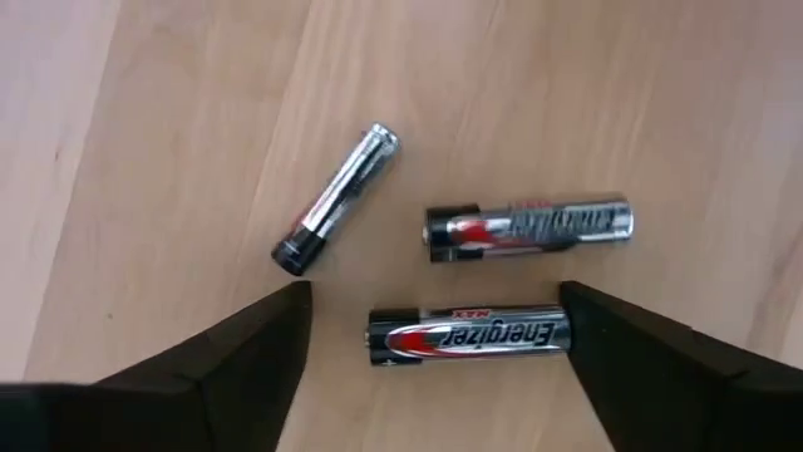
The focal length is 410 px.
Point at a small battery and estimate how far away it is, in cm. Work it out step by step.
Pixel: (296, 251)
Opposite edges: (283, 268), (391, 131)
Span in pixels = √((391 - 283)² + (268 - 131)²) = 174 px
Actual span ≈ 4.4 cm
Distance = focal length × actual span / span in pixels = 410 × 4.4 / 174 = 10.4 cm
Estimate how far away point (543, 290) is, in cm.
10.9
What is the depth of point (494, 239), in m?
0.101
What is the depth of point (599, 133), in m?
0.107
